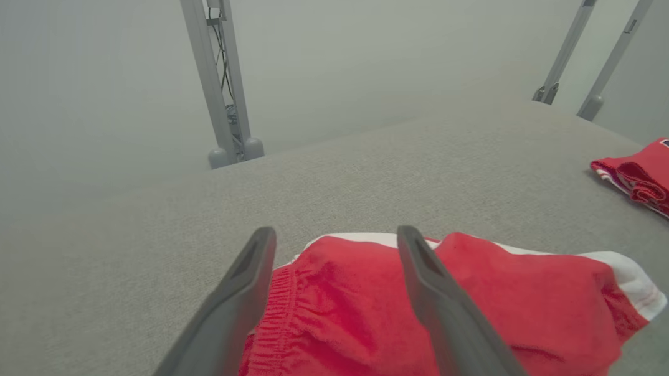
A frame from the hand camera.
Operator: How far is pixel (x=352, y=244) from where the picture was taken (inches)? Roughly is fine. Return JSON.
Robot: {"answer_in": 7}
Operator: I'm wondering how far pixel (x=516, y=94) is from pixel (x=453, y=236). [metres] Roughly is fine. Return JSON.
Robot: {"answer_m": 0.97}
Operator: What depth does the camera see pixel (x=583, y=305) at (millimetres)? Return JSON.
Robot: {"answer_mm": 168}
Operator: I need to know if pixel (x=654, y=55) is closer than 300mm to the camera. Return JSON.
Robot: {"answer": false}
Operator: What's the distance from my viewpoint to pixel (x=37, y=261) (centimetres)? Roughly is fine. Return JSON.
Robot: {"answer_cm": 26}
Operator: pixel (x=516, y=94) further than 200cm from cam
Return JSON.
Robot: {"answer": false}
